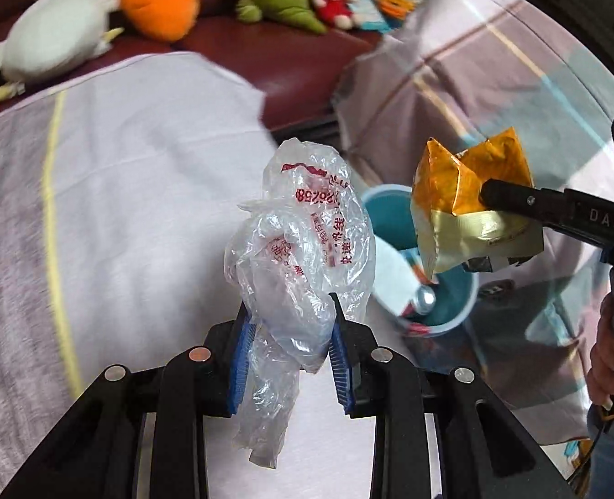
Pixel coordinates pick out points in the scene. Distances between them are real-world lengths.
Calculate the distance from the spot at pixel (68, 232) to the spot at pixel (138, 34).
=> ~27.5 inches
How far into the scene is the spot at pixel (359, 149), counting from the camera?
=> ~19.6 inches
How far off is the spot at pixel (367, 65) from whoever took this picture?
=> ~17.9 inches
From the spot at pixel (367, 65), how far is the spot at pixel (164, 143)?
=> ~16.4 inches
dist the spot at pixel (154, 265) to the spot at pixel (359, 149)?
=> ~16.6 inches
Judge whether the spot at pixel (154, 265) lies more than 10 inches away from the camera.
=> No
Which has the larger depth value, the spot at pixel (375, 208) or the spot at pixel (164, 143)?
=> The spot at pixel (375, 208)
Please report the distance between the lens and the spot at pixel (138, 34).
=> ~19.5 inches
